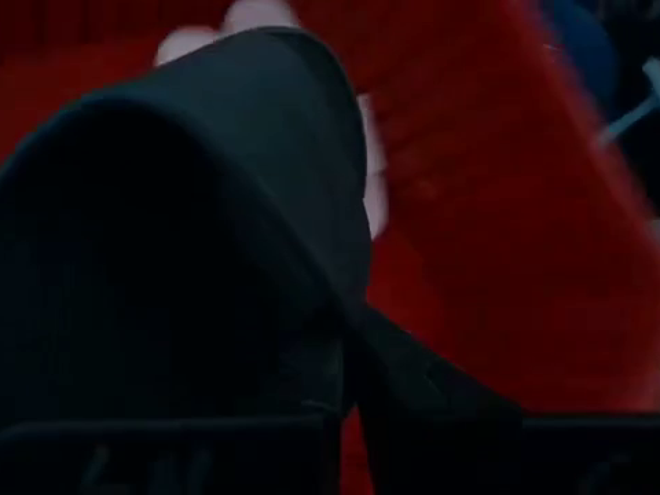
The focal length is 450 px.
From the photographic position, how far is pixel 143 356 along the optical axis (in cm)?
14.3

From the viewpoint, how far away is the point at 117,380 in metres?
0.137

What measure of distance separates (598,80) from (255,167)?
1785 mm

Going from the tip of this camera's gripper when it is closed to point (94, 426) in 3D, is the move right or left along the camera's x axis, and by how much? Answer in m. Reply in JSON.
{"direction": "left", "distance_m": 0.022}

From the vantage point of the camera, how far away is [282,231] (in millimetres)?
89

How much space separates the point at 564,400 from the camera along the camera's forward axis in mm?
321

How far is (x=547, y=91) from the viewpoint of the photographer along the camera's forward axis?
12.69 inches

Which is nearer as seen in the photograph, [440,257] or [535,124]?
[535,124]

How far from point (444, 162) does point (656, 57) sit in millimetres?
1421

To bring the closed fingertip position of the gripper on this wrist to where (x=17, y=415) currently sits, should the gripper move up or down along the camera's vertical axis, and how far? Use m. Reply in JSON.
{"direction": "down", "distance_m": 0.028}

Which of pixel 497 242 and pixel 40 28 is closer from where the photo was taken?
pixel 40 28

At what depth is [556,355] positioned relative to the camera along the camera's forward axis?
1.194 ft

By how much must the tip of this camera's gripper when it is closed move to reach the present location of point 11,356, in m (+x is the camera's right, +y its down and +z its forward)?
(-0.096, 0.012, 0.013)

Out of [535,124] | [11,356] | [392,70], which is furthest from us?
[392,70]

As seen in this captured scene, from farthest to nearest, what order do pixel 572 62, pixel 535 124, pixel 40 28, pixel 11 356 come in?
pixel 572 62, pixel 535 124, pixel 40 28, pixel 11 356

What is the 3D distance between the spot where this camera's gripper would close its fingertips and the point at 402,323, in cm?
33.1

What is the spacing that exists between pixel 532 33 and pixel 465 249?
0.605 feet

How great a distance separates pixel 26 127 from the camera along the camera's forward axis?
294mm

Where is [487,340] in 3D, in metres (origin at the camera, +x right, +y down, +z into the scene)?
(0.148, 0.088, 0.427)

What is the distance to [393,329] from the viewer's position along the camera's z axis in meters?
0.089

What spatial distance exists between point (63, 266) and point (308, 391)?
0.358ft

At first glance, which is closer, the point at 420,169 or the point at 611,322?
the point at 611,322

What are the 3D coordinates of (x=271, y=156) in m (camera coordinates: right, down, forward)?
(-0.013, -0.020, 0.095)

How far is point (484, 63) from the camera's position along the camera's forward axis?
0.341m

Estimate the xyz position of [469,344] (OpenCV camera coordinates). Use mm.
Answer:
(135, 94, 439)

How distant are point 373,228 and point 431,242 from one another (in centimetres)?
6.5

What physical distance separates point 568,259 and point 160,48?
366 mm
